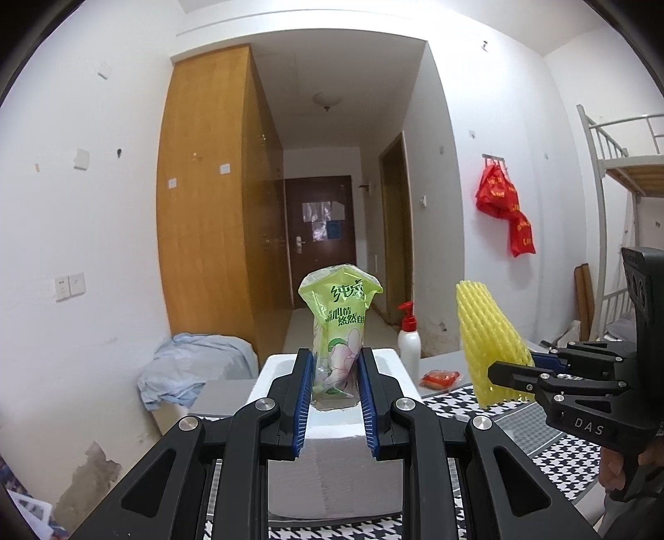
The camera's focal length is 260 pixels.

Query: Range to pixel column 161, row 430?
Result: Approximately 37.9 inches
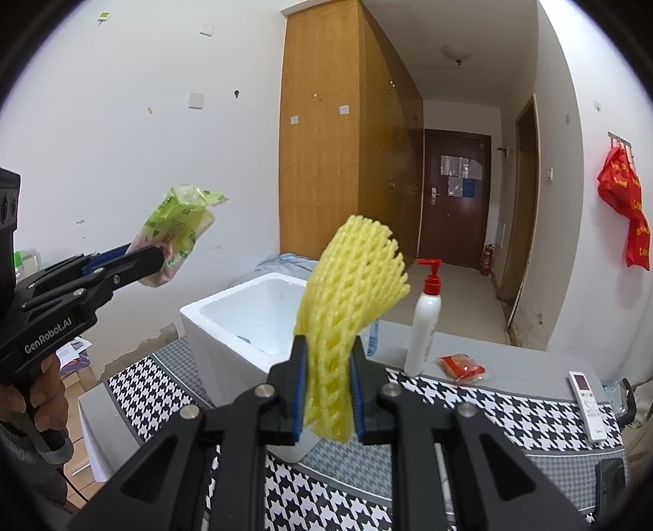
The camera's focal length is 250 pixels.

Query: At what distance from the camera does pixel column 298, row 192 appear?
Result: Approximately 61.5 inches
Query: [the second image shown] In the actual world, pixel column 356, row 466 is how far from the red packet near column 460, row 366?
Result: Approximately 9.8 inches
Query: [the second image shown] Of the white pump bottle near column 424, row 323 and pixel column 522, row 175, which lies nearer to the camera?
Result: The white pump bottle near column 424, row 323
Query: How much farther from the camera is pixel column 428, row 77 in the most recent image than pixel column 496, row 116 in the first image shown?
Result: 36.6 inches
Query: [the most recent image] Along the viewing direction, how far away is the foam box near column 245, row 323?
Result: Approximately 13.6 inches
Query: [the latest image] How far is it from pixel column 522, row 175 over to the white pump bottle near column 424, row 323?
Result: Approximately 101.6 inches
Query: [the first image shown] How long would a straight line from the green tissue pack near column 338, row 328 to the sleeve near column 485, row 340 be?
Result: Approximately 4.9 inches
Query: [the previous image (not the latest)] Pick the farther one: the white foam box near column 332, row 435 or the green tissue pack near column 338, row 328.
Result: The white foam box
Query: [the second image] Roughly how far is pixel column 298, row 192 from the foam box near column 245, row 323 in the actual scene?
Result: Approximately 53.9 inches
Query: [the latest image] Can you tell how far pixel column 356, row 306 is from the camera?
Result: Approximately 4.3 inches
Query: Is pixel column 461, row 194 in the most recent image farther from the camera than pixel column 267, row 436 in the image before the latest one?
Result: Yes
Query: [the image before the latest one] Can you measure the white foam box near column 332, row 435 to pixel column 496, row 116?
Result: Approximately 79.4 inches
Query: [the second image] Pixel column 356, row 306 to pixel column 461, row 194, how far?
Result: Approximately 150.1 inches
